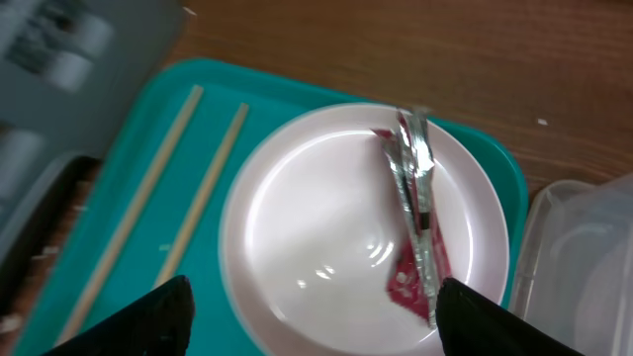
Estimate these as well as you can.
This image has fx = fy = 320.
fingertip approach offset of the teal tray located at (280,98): 195 mm
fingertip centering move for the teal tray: left by 29 mm, then up by 20 mm
